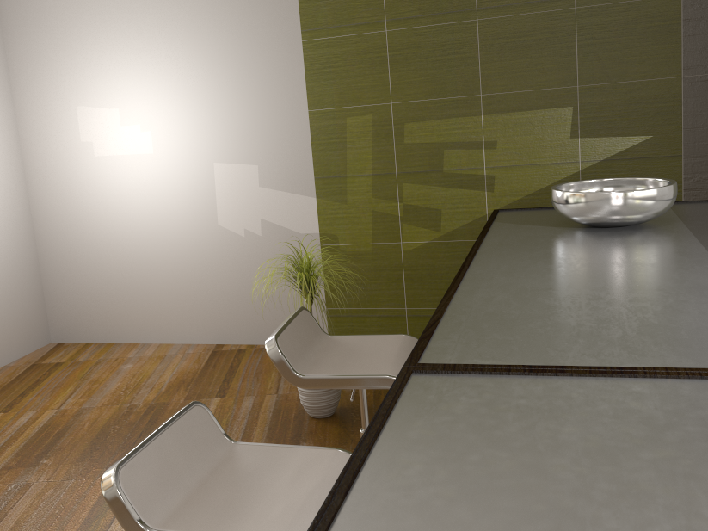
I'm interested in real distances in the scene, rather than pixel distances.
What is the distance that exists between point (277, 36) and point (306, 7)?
0.25 m

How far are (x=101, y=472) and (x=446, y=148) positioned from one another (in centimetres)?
256

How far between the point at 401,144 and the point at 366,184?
12.9 inches

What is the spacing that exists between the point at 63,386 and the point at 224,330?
1.09m

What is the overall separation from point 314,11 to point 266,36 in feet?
1.11

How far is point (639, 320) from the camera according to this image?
47.8 inches

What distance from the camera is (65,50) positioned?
16.3 feet

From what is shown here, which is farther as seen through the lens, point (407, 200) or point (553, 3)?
point (407, 200)

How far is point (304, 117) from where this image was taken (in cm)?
465

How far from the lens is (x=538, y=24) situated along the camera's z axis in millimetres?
4195

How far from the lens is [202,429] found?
1.75m

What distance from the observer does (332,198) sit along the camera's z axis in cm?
472

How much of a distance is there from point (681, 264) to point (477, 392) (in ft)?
2.57

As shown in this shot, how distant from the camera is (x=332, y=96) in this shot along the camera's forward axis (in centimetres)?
458

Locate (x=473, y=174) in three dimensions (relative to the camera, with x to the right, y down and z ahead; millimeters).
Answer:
(695, -532, 4466)

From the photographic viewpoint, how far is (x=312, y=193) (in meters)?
4.74

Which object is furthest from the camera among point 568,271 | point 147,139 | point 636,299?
point 147,139

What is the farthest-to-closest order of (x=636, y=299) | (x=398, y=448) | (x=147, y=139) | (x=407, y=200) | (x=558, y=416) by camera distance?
(x=147, y=139) → (x=407, y=200) → (x=636, y=299) → (x=558, y=416) → (x=398, y=448)

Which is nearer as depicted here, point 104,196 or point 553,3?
point 553,3

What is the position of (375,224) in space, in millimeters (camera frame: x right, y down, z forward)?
(131, -254, 4682)

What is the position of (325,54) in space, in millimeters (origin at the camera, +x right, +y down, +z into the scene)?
(-170, -1261, 4532)

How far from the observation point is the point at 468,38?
431 cm

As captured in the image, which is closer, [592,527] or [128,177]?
[592,527]
